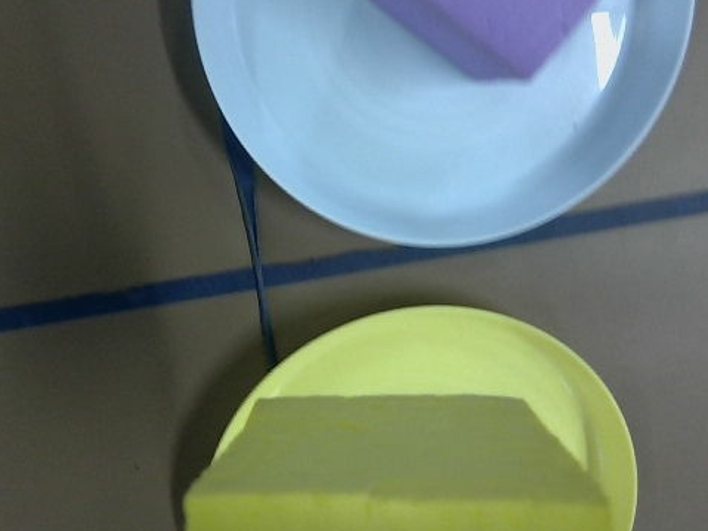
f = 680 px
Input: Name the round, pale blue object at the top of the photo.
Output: A plate
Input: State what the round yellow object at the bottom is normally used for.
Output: Serving food
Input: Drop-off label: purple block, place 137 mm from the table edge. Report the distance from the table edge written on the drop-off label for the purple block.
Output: The label says 137 mm from the table edge.
Input: Are the camera and the pale yellow rectangular foam block located at (398, 500) more than 5 cm apart?
Output: yes
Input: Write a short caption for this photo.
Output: Two blocks over colourful plates
